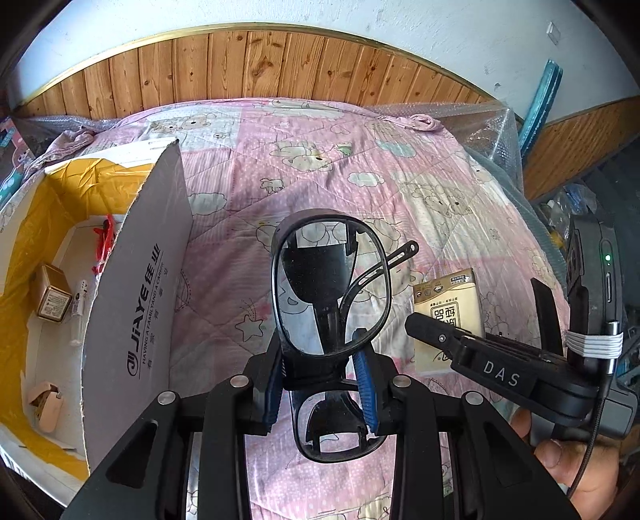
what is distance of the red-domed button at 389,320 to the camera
not visible
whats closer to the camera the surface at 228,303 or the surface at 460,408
the surface at 460,408
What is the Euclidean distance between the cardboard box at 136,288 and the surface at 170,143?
approximately 147 millimetres
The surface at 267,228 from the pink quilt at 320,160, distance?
approximately 188 millimetres
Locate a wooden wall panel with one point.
256,64
